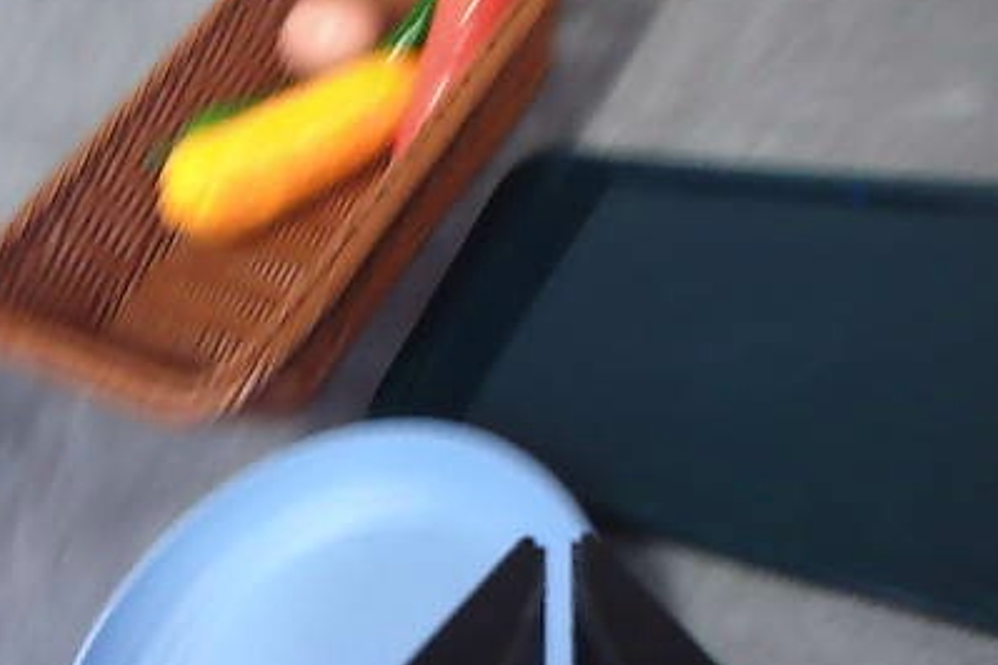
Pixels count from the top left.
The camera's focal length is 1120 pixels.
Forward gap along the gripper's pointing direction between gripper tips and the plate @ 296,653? Around 0.213 meters
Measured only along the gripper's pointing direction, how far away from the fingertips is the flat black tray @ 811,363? Around 0.241 meters
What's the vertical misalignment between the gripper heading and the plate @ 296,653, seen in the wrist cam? 0.182 meters down
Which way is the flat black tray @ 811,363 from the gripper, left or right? Right
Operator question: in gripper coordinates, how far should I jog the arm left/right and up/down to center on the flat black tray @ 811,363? 0.087 meters right, then 0.085 meters down
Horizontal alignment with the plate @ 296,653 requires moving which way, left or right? Left
